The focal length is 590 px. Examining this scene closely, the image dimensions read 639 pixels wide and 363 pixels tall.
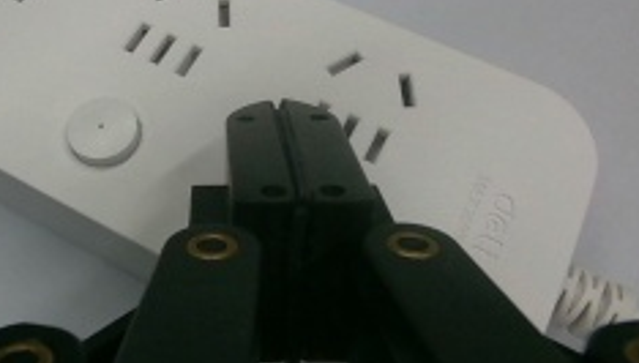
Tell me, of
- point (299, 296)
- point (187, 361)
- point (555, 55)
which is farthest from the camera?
point (555, 55)

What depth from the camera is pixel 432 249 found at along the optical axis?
79 mm

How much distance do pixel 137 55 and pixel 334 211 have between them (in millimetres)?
63

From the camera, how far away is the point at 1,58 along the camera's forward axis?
115 millimetres

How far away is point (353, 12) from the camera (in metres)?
0.128

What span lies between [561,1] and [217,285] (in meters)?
0.147

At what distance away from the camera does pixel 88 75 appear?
0.380 ft

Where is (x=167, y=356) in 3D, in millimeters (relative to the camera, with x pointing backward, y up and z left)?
(-57, -17, 15)

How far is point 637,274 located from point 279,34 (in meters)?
0.097

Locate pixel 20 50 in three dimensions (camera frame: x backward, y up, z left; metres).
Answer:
(-0.117, 0.028, 0.063)

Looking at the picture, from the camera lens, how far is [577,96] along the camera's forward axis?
0.163 meters

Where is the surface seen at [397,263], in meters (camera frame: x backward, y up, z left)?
(-0.075, -0.010, -0.009)

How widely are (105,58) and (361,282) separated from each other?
0.242 ft

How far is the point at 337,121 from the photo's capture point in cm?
10.4

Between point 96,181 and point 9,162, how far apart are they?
0.059 feet

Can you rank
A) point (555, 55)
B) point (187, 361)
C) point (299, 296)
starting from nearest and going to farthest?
point (187, 361) < point (299, 296) < point (555, 55)

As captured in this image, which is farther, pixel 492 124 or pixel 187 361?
pixel 492 124

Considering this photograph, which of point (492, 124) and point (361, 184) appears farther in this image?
point (492, 124)

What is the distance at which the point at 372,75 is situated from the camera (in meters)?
0.122

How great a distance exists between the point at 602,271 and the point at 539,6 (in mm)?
75

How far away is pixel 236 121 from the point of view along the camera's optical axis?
0.101 m

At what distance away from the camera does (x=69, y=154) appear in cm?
10.9

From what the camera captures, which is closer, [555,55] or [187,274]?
[187,274]
